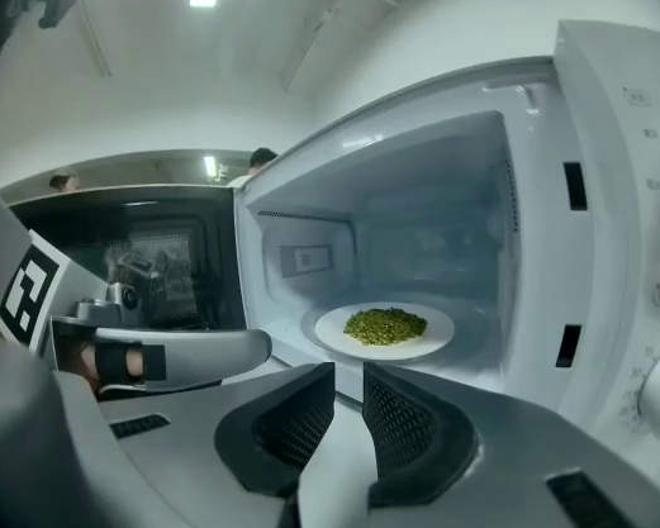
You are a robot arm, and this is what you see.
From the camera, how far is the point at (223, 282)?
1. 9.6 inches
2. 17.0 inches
1
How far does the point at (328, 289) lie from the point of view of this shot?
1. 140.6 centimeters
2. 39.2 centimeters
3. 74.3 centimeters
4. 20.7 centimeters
2
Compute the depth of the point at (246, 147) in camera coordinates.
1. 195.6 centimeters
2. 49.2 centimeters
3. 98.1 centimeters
1
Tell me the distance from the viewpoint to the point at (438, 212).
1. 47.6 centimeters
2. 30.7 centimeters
2
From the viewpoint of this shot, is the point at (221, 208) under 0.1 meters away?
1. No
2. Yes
1
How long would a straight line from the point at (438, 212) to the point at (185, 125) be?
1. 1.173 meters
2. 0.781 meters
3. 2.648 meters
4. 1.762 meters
3
